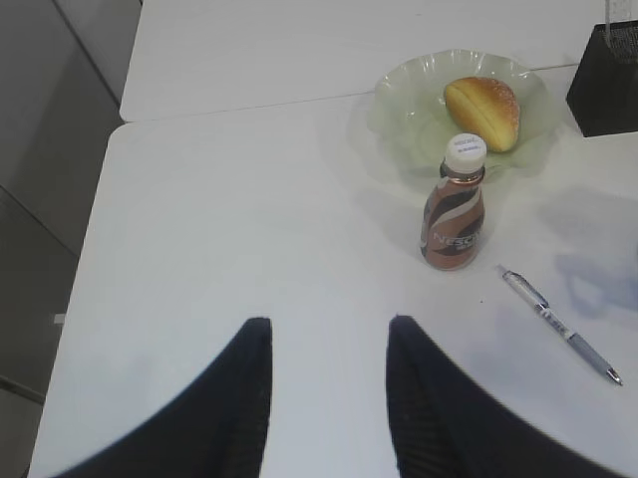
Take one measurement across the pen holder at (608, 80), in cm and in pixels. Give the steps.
Actual span ≈ 12.5 cm
Edge pixels: (602, 24), (602, 134)
Span in the image = 134 − 24 = 110 px
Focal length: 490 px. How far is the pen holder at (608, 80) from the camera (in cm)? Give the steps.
Depth = focal length × actual span ÷ span in the image = 490 × 12.5 ÷ 110 = 55.7 cm
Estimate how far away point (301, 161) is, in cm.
62.8
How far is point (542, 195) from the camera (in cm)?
55.8
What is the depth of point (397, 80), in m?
0.633
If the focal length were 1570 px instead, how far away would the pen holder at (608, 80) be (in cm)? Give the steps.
Depth = focal length × actual span ÷ span in the image = 1570 × 12.5 ÷ 110 = 178.4 cm
